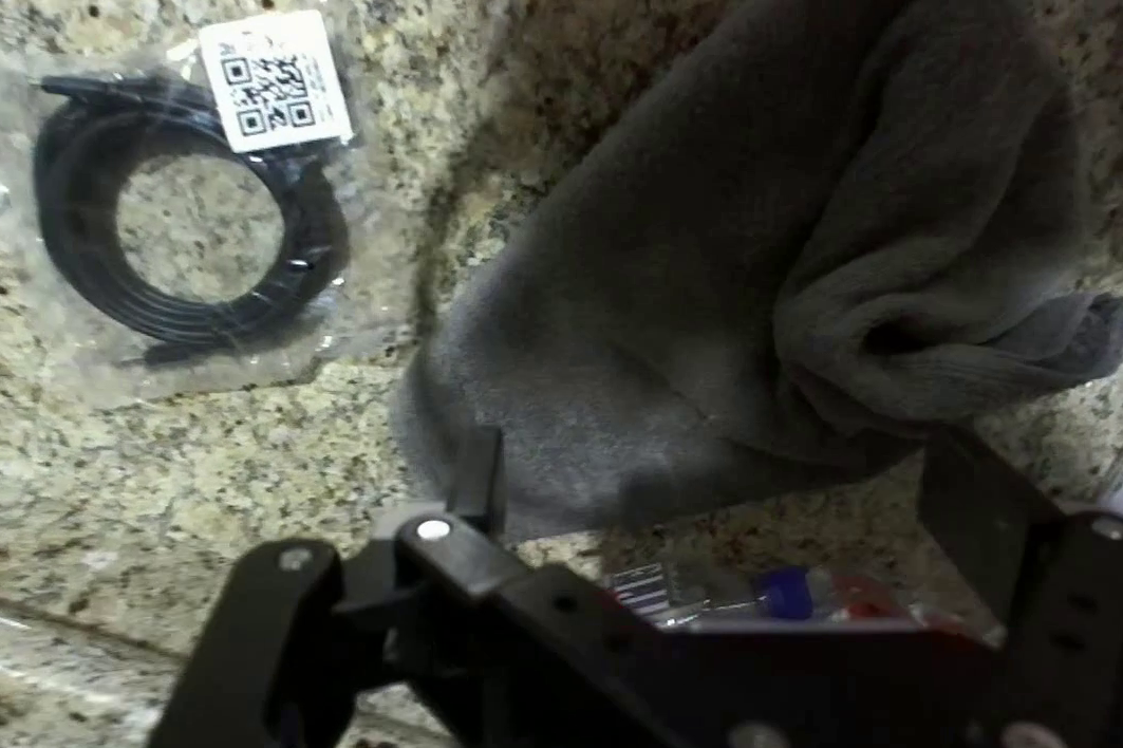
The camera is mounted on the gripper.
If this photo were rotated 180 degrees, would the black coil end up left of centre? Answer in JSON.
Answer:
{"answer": "no"}
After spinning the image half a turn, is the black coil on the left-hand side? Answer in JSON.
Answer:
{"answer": "no"}
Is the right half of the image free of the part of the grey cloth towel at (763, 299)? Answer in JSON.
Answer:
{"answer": "no"}
